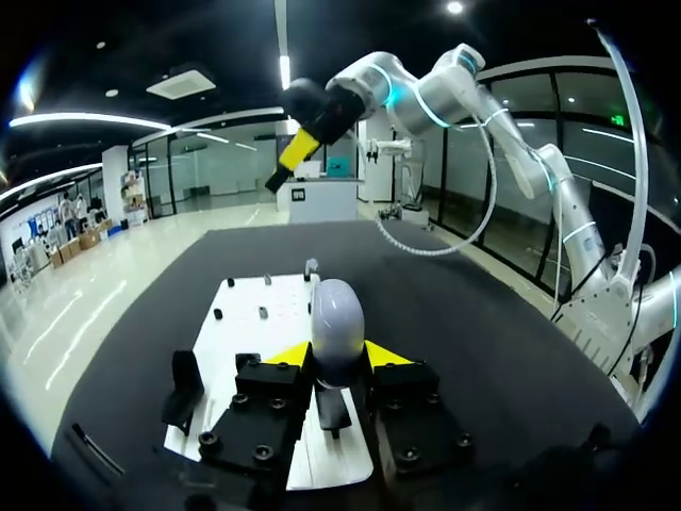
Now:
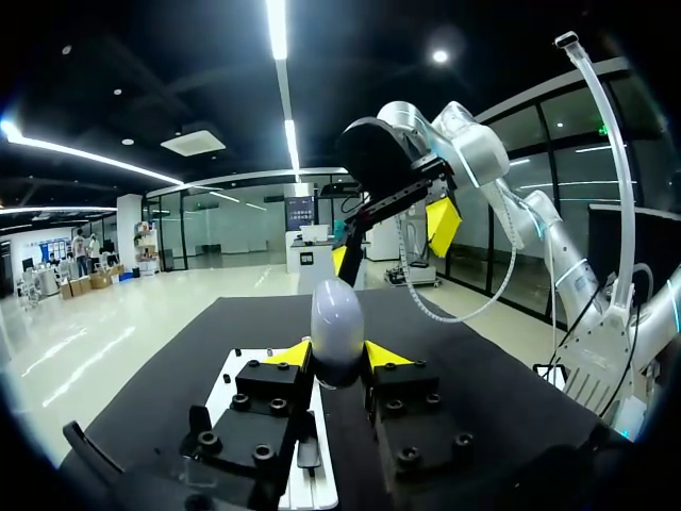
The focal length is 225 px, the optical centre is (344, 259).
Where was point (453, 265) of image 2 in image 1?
[446, 213]
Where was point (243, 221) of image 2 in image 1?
[232, 161]
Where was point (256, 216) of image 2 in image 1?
[246, 155]
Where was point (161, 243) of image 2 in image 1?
[148, 190]
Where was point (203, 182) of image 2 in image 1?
[191, 124]
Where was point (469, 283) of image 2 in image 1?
[461, 232]
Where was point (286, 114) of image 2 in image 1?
[282, 52]
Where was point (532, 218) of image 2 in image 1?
[544, 170]
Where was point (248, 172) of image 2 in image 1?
[239, 111]
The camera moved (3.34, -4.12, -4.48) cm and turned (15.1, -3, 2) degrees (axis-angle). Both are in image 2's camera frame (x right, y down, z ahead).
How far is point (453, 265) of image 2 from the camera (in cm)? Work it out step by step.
Same point in image 1: (446, 213)
Lens distortion: too large to triangulate
Estimated depth ≈ 331.9 cm
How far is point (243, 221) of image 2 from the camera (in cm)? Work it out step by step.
Same point in image 1: (232, 161)
Lens distortion: too large to triangulate
Estimated depth ≈ 479.9 cm
